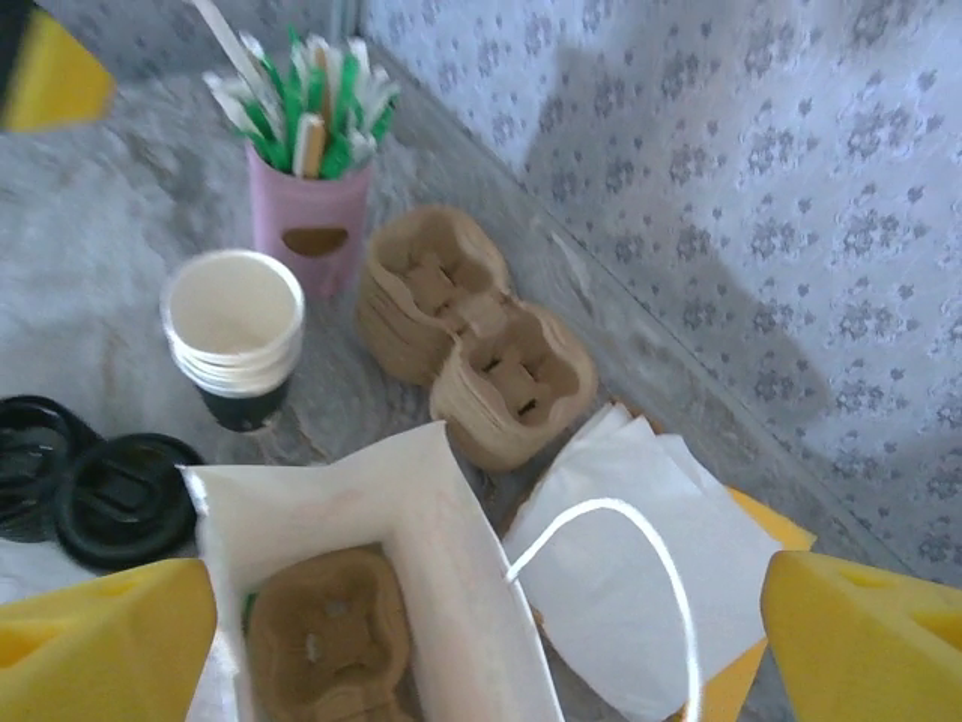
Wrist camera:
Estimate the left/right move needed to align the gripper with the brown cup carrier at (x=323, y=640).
116 mm to the left
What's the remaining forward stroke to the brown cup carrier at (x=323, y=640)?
228 mm
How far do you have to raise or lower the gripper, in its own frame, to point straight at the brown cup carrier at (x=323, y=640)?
291 mm down
